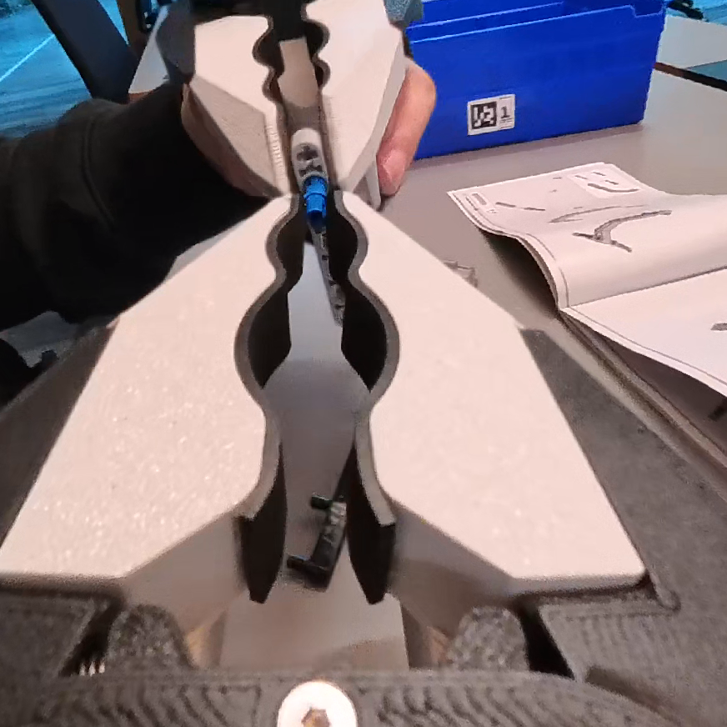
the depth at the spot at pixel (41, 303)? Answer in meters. The camera is 0.372 meters from the spot at pixel (41, 303).
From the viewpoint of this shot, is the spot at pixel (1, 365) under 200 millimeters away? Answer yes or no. no
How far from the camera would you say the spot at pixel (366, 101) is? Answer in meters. It's 0.166 meters away.
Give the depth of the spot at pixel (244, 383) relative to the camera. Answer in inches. Maybe 3.4 inches.
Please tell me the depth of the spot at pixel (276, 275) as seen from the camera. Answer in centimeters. Roughly 10.4 centimeters from the viewpoint.
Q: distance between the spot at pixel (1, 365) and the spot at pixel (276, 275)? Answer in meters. My estimate is 0.339 meters.
